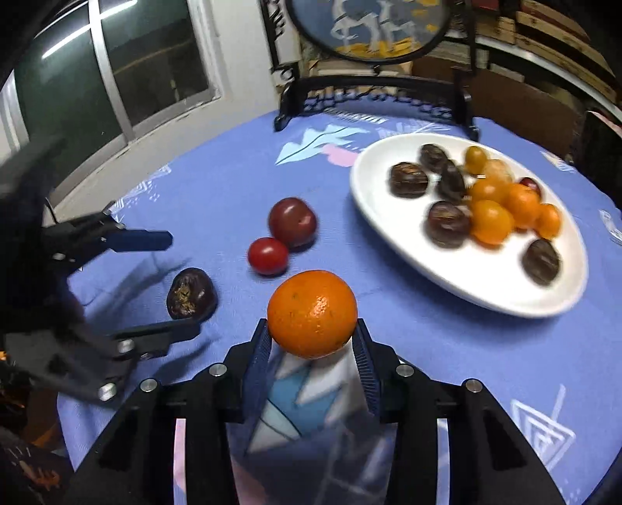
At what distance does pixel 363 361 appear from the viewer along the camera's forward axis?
9.5 cm

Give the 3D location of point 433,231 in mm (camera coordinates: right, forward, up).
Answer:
(92, 166, 25)

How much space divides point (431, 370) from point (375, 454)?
6.0 cm

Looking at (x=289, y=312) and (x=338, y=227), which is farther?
(x=338, y=227)

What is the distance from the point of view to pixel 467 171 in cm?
23.0

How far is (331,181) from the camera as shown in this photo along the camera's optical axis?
254mm

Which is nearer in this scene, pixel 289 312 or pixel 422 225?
pixel 289 312

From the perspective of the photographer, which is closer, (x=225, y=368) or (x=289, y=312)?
(x=225, y=368)

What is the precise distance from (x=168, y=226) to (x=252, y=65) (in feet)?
4.302

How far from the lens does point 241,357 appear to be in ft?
0.279

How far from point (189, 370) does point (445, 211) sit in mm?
221

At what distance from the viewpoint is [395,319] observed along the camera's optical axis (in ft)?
0.483

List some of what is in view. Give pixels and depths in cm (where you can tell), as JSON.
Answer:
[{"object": "window", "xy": [116, 78]}, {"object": "orange mandarin", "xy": [311, 314], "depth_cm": 10.1}]

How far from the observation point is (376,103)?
1.273 feet

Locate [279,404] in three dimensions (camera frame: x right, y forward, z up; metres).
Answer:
(-0.019, 0.122, -0.081)

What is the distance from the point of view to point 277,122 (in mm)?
392

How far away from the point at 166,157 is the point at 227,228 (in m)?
1.130

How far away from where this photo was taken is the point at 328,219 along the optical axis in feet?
0.705
